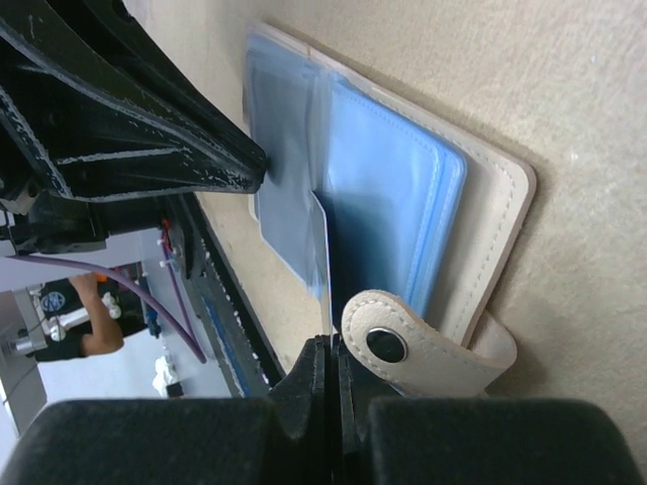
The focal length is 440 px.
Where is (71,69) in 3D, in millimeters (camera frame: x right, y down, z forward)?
(-82, -57, 146)

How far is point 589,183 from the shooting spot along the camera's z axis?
0.083 metres

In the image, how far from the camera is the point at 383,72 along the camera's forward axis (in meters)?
0.130

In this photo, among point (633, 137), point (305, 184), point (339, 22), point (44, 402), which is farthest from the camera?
point (44, 402)

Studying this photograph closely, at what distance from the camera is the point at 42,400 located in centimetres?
125.8

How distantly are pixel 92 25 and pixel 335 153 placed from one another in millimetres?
99

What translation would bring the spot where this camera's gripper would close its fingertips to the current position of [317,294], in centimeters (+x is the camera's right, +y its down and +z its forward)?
(-0.6, -0.5, 4.5)

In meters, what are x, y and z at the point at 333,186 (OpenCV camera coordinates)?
(0.004, -0.020, 0.160)

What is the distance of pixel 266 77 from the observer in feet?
0.631

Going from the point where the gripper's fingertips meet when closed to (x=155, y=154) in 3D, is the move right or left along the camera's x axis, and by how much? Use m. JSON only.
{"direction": "left", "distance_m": 0.072}

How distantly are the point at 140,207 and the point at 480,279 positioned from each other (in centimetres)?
43.0

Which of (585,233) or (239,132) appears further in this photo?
(239,132)

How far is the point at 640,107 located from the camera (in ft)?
0.237

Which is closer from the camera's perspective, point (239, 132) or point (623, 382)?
point (623, 382)

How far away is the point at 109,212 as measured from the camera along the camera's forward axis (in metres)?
0.449

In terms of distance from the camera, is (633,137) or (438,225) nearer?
(633,137)

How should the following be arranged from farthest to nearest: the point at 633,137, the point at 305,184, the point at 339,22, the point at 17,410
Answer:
the point at 17,410
the point at 305,184
the point at 339,22
the point at 633,137

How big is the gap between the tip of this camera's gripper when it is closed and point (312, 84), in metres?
0.086

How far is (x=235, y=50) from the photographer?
233 mm

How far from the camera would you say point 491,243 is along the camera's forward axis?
0.336ft

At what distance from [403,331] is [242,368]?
0.974ft

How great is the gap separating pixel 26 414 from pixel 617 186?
1461 mm

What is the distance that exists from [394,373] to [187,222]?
1.171 feet

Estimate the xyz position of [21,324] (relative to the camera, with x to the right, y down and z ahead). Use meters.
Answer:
(-0.831, 0.227, 1.224)

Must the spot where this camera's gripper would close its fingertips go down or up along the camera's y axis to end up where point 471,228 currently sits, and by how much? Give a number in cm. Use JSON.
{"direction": "up", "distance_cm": 3.2}

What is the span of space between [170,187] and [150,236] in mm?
519

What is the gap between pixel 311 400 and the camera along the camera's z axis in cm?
8.4
